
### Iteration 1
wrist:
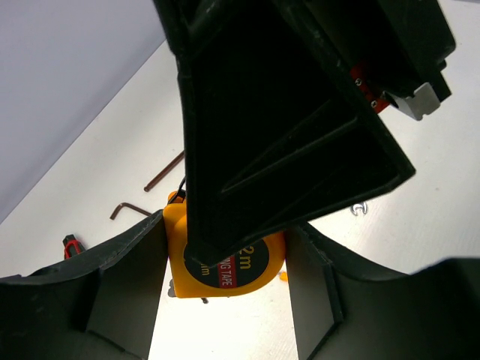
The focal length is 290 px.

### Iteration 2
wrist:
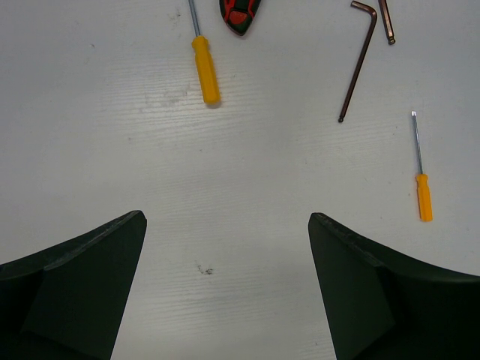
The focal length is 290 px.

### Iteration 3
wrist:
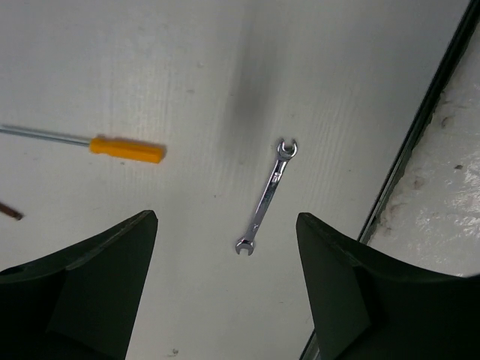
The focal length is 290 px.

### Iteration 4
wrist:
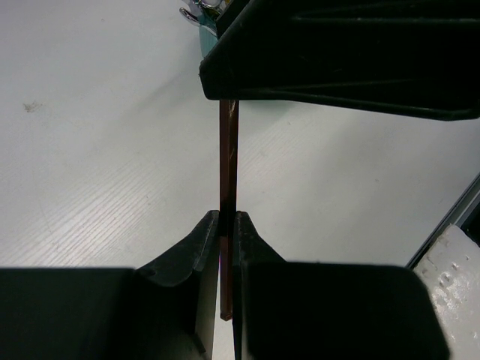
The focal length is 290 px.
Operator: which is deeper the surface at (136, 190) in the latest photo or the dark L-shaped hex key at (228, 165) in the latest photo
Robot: The surface at (136, 190) in the latest photo.
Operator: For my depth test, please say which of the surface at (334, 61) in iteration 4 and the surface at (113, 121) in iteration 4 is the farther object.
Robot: The surface at (113, 121) in iteration 4.
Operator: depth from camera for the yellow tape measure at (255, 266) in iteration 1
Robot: 13.7 centimetres.
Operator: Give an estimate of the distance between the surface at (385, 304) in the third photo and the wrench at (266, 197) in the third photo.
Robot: 16.2 centimetres.
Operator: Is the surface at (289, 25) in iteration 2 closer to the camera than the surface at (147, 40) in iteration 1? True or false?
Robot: True.
